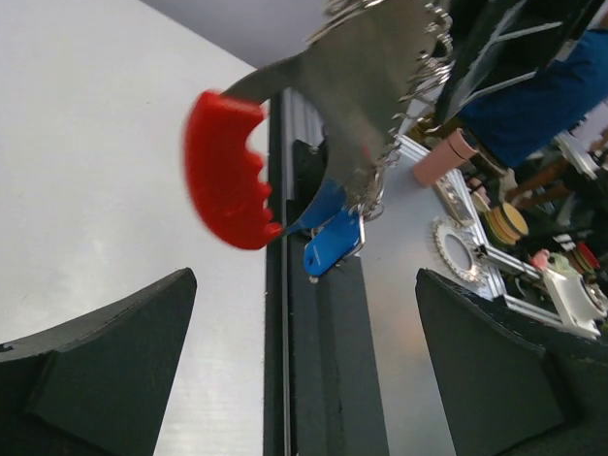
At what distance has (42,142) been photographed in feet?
1.255

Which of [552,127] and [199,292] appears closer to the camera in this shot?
[199,292]

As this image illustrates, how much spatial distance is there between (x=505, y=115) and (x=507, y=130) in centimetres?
6.8

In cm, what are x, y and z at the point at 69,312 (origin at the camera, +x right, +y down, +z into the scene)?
(-19.8, 7.1, 31.8)

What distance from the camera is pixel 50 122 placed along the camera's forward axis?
0.399m

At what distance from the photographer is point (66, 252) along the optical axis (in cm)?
34.2

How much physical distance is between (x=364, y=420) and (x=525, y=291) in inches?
25.06

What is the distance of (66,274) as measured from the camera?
13.09 inches

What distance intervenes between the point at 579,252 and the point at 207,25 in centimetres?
336.8

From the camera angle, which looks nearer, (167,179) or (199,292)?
(199,292)

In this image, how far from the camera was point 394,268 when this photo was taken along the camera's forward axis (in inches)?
24.88

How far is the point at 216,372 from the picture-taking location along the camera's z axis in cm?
36.8

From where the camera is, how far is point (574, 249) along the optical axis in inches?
119.04

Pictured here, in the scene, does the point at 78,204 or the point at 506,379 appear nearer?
the point at 506,379

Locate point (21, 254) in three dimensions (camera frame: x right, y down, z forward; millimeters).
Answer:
(-238, 23, 319)

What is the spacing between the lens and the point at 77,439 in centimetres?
7.5

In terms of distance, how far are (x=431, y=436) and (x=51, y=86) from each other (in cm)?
62.1
